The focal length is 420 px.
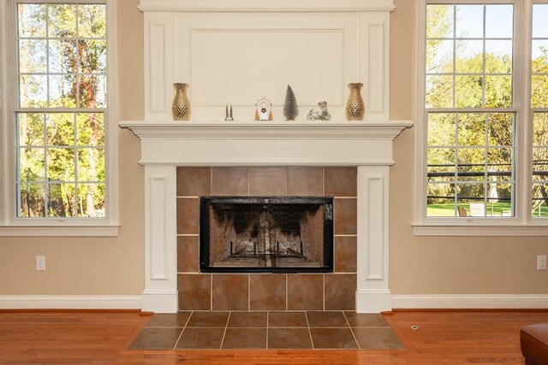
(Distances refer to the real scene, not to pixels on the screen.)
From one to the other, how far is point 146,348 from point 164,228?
3.20 feet

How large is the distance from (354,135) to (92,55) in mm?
2306

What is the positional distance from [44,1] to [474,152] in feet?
12.8

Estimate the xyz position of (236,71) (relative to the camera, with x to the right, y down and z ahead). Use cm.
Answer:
(-31, -92, 346)

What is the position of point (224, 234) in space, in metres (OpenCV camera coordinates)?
(-0.42, 0.44, 3.53)

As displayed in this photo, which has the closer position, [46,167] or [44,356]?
[44,356]

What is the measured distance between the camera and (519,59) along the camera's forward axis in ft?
11.6

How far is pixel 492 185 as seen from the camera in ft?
11.8

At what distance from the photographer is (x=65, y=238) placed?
3.50 metres

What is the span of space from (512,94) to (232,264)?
280cm

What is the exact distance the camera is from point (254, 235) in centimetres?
354

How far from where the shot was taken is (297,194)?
11.4 feet

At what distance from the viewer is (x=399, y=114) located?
3.48 m

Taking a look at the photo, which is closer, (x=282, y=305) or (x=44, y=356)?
(x=44, y=356)

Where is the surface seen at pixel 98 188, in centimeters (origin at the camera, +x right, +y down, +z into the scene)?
(-152, 5, 360)

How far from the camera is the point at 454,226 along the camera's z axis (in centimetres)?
351

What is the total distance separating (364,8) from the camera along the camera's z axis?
3395 millimetres

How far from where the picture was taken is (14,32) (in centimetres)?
351

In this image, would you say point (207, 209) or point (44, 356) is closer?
point (44, 356)

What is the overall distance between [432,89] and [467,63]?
374 mm

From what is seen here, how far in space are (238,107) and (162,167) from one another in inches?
31.3
